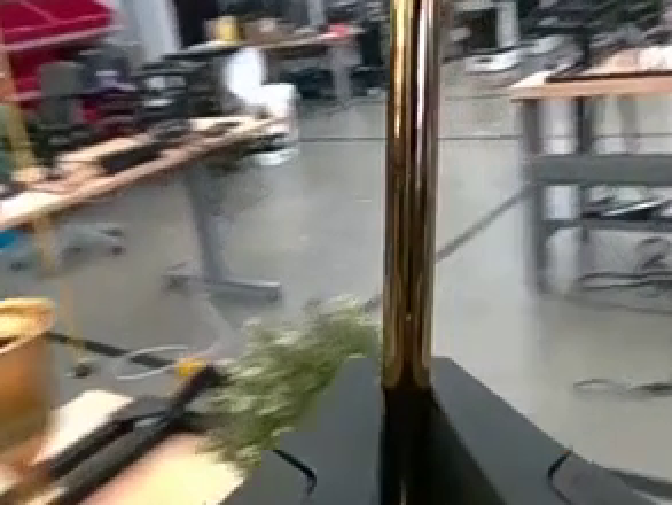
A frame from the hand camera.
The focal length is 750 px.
Q1. Please compare the spot at pixel (606, 72) and the spot at pixel (8, 274) and say which is nearer to the camera.
A1. the spot at pixel (606, 72)

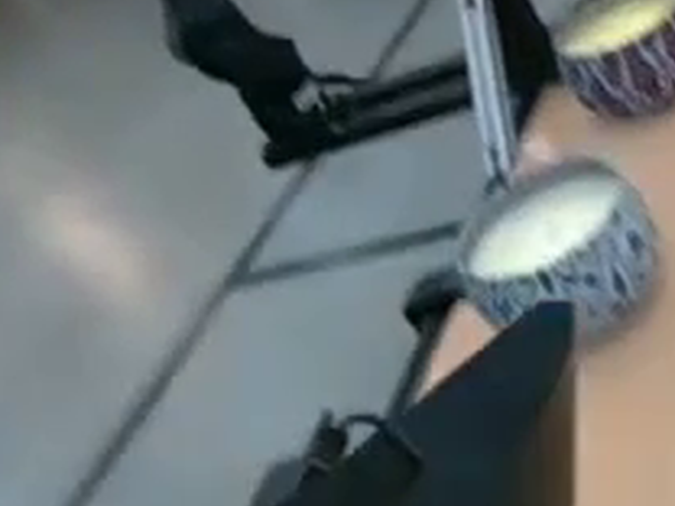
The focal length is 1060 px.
Q2. Please compare the spot at pixel (47, 351) and the spot at pixel (582, 267) and say which is nearer to the camera.
A2. the spot at pixel (582, 267)

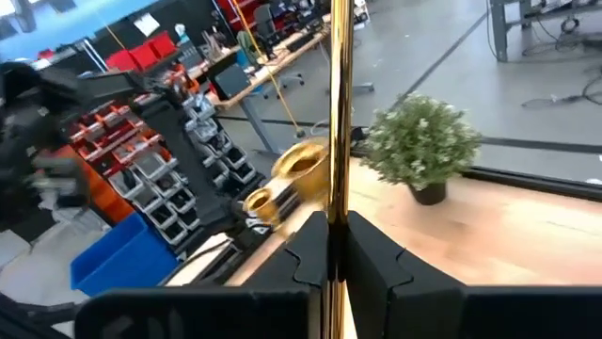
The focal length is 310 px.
Q3. Please compare the spot at pixel (55, 269) and the spot at pixel (116, 198) and say which is nearer to the camera.
A3. the spot at pixel (116, 198)

